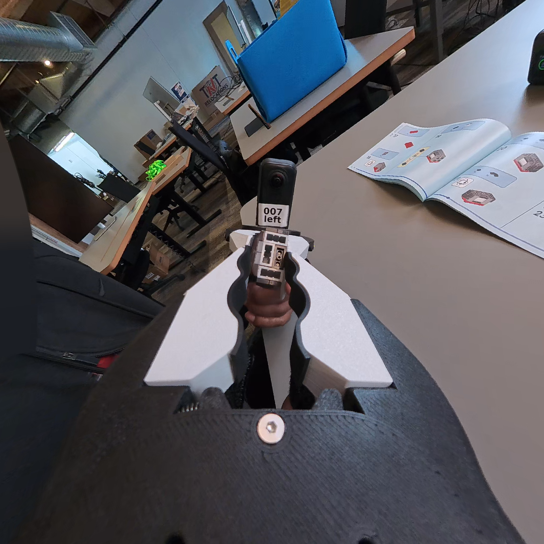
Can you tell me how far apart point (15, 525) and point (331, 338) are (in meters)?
0.26

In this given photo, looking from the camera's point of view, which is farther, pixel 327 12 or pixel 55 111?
pixel 55 111

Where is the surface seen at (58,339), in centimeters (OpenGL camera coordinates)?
(-22.5, -7.1, -24.1)

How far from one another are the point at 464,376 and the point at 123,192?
357.0cm

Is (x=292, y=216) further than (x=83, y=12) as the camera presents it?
No

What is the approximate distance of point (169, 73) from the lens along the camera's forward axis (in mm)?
4883

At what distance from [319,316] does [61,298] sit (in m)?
0.33

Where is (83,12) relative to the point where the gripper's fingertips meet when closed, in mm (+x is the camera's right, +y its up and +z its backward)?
(-3472, 4766, -4058)

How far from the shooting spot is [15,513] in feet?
0.51

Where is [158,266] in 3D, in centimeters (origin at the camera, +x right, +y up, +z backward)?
(-125.7, 5.8, -252.9)

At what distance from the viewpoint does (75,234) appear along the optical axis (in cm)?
184.5

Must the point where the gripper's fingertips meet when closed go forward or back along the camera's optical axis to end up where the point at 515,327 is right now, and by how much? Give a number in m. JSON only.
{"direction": "forward", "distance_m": 0.039}

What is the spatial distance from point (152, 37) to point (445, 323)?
6.88 m

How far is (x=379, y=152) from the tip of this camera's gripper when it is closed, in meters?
0.40

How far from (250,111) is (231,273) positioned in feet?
5.80

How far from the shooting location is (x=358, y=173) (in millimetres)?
426

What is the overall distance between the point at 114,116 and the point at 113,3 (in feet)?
6.13

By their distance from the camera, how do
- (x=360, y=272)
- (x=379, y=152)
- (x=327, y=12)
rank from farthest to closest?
(x=327, y=12) > (x=379, y=152) > (x=360, y=272)

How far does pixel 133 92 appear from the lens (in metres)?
4.88

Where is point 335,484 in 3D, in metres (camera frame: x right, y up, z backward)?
(0.012, -0.040, -0.043)

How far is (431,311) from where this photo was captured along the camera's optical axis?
23.3 cm

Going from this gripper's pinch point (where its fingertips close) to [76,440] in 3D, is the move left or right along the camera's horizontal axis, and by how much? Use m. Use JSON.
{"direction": "left", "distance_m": 0.042}

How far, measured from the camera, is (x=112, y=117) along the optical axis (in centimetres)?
498.7

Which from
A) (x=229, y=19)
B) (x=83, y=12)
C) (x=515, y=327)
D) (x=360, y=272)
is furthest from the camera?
(x=83, y=12)

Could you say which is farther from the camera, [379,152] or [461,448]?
[379,152]

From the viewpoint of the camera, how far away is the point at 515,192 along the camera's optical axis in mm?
246

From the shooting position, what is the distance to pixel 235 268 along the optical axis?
0.11 meters
